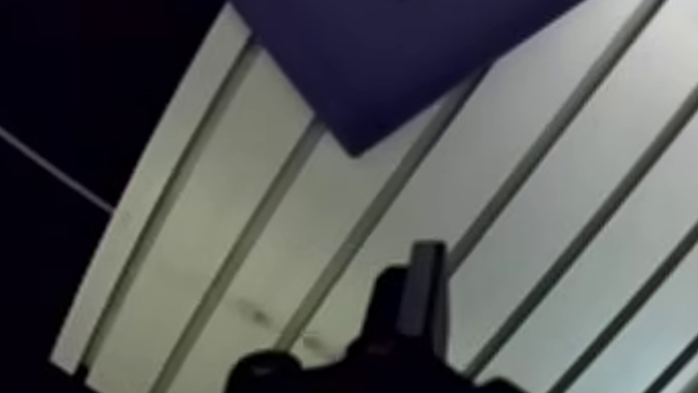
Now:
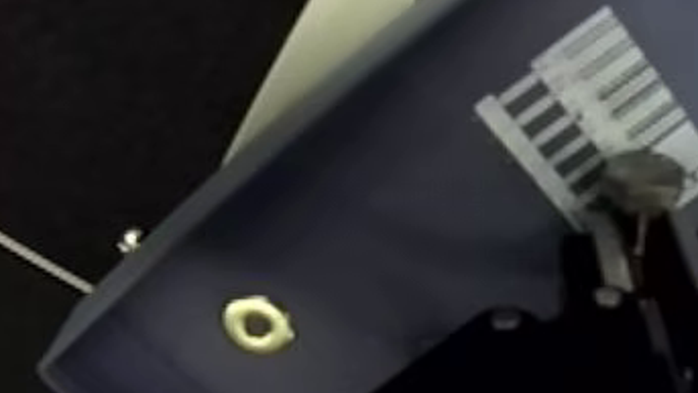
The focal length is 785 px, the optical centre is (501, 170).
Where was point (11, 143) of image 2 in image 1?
[72, 69]
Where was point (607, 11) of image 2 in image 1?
out of view
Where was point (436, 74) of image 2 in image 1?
out of view
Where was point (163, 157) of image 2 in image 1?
hidden
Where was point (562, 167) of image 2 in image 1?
out of view
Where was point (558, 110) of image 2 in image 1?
out of view
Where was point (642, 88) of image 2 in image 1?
out of view
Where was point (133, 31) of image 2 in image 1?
out of view
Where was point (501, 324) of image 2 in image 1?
on the gripper
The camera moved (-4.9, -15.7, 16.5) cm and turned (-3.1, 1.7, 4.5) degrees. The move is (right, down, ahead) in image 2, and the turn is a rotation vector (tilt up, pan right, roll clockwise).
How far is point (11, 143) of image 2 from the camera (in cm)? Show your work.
Match in image 1: (72, 69)
Lens distortion: too large to triangulate
Depth ≈ 116.0 cm
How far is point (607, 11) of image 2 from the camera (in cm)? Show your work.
Match in image 1: out of view, so can't triangulate
Depth ≈ 16.1 cm
